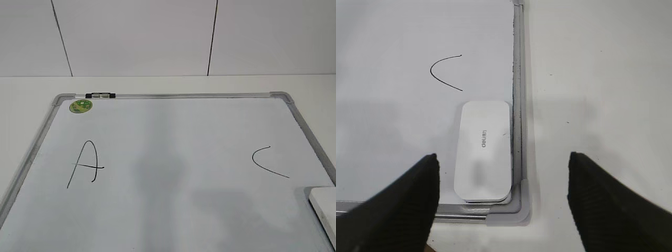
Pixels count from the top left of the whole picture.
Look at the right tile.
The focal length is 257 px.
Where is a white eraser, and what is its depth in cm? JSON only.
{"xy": [483, 152], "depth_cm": 27.9}
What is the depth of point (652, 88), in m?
0.39
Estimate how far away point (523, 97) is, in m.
0.37
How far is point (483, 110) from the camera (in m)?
0.32
